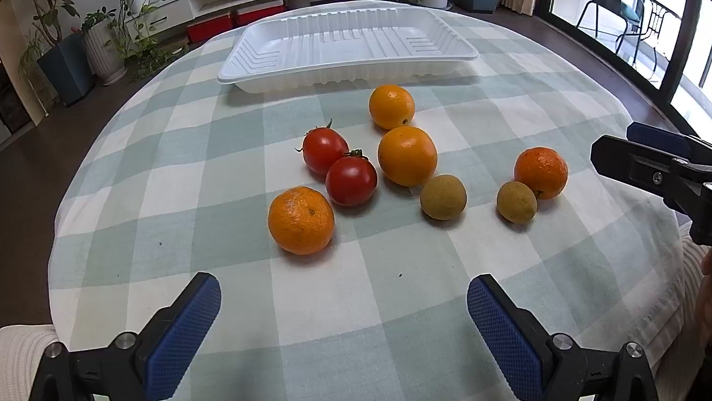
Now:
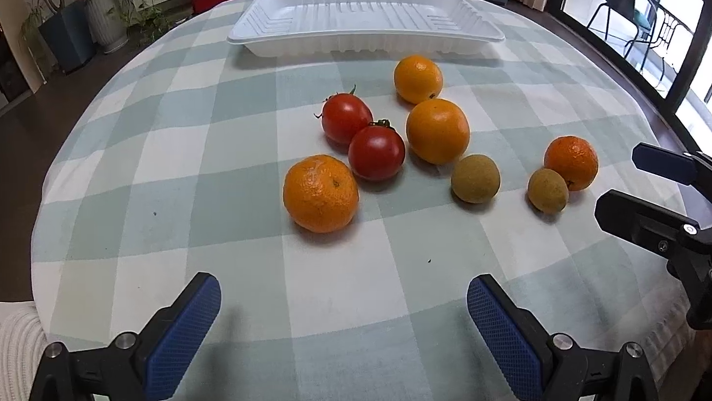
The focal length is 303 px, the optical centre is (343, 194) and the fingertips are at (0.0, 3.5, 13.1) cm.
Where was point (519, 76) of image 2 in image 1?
[494, 91]
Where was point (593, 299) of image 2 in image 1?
[566, 301]
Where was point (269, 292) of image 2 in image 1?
[259, 307]
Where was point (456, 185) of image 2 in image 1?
[424, 204]
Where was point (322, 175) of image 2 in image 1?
[299, 205]
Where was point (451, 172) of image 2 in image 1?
[421, 193]
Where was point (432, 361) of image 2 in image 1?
[403, 363]
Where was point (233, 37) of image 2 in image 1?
[222, 77]
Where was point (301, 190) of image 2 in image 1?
[282, 219]
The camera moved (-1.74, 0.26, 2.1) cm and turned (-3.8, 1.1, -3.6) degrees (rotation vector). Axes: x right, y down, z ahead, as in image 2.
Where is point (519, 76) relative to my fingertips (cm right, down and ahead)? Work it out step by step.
Same point in image 1: (494, 91)
Lens distortion: too large to triangulate
Estimated depth ≈ 25.4 cm
Right of the camera ≈ 18.0 cm
Down from the camera ≈ -12.0 cm
Offset = (right, down, depth) − fingertips = (18.0, -12.0, 25.4) − (0.0, 3.5, 13.1) = (18.0, -15.5, 12.3) cm
Would the fingertips close on that exact spot? no
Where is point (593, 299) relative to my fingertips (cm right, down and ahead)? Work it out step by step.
Same point in image 1: (566, 301)
Lens distortion: too large to triangulate
Estimated depth ≈ 12.1 cm
Right of the camera ≈ 14.4 cm
Down from the camera ≈ 6.0 cm
Offset = (right, down, depth) − fingertips = (14.4, 6.0, 12.1) − (0.0, 3.5, 13.1) = (14.4, 2.5, -1.0) cm
Would the fingertips close on that exact spot? no
